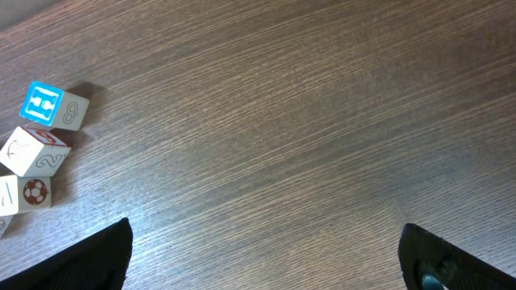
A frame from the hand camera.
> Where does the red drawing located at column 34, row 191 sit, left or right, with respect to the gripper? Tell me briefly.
Left.
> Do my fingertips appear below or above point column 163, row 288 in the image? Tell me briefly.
In the image, the fingertips are above point column 163, row 288.
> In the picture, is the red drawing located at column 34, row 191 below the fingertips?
Nope.
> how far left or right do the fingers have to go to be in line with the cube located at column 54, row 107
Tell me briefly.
That's 16.6 cm left.
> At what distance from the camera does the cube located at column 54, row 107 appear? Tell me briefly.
Depth: 21.6 cm.
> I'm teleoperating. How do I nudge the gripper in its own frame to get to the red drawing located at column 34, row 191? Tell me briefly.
Go 18.8 cm left, 6.3 cm down and 11.1 cm forward.
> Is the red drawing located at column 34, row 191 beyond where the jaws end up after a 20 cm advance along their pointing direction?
nope
